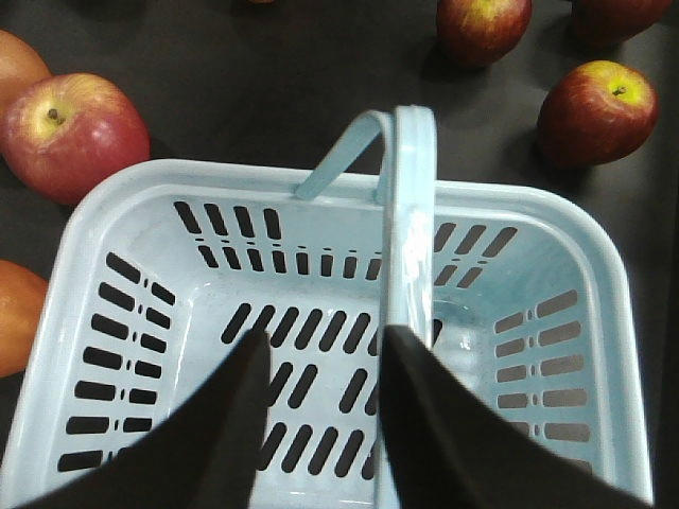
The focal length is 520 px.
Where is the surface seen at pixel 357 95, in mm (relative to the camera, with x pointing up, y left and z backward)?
(122, -25, -471)

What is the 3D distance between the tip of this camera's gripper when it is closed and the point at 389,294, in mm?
38

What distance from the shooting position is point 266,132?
0.46 metres

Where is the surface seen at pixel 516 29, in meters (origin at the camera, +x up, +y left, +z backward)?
(0.160, -0.147, -0.414)

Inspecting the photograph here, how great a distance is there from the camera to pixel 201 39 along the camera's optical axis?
0.50 m

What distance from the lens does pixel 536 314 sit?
11.99 inches

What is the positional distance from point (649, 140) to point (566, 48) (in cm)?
11.2

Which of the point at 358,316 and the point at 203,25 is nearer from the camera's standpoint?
the point at 358,316

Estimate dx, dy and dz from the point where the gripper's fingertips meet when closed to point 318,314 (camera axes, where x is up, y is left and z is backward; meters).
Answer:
(-0.032, 0.008, -0.269)

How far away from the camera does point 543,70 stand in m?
0.47

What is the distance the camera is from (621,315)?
0.24m

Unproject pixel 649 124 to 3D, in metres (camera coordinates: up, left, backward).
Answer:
(0.076, -0.229, -0.376)

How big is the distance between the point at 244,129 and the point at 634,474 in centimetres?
36.5

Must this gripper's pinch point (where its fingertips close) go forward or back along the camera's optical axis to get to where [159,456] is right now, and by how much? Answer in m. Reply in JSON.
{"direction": "back", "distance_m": 0.053}

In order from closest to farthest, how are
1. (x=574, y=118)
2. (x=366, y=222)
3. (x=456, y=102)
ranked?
1. (x=366, y=222)
2. (x=574, y=118)
3. (x=456, y=102)

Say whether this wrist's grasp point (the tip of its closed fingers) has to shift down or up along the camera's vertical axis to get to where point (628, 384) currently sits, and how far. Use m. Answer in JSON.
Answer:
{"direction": "down", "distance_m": 0.038}

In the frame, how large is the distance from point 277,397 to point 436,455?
314 mm

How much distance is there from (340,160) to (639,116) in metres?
0.27

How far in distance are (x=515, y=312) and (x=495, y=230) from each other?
0.250 feet

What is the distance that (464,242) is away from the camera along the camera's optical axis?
0.32 metres

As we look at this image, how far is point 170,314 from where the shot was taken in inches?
14.39

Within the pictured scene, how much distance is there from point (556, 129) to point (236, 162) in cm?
25.3

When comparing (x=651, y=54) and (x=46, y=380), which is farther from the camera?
(x=651, y=54)

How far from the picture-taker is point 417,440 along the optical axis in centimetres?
8.6

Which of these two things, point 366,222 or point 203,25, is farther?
point 203,25

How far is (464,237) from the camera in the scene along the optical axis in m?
0.29

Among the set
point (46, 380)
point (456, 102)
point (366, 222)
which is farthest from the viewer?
point (456, 102)
